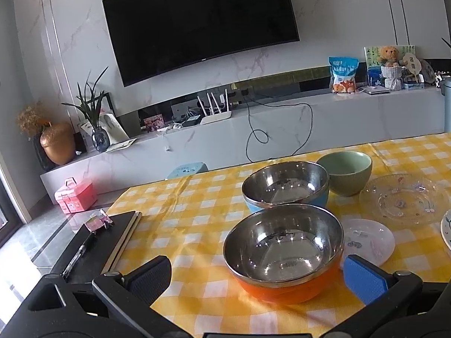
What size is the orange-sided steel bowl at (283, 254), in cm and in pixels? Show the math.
True size ≈ 12.2 cm
Opposite edges: (222, 254), (342, 254)
Size in pixels = 342 − 222 = 120 px
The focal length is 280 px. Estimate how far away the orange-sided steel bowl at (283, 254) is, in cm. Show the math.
Depth = focal length × true size ÷ size in pixels = 280 × 12.2 ÷ 120 = 28.5 cm
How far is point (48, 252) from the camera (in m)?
1.230
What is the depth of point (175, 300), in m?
0.322
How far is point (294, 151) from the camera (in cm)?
162.9
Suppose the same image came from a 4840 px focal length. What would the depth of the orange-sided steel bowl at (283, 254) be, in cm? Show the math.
Depth = focal length × true size ÷ size in pixels = 4840 × 12.2 ÷ 120 = 492.1 cm
